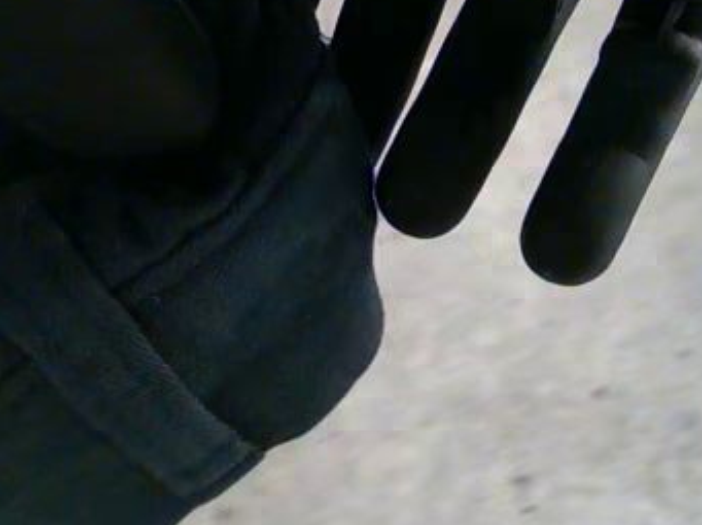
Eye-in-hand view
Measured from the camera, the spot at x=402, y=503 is 66.4 centimeters away.
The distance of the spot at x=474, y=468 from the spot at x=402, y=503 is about 8.8 centimeters.
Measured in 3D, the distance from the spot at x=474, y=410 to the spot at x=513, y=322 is 11.0 centimeters.
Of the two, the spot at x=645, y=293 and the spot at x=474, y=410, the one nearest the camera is the spot at x=474, y=410.
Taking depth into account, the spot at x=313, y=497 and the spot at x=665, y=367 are 48.5 centimeters apart.
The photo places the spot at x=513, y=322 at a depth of 80.7 centimeters.
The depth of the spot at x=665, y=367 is 91.0 centimeters.
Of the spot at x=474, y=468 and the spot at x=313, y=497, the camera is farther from the spot at x=474, y=468.
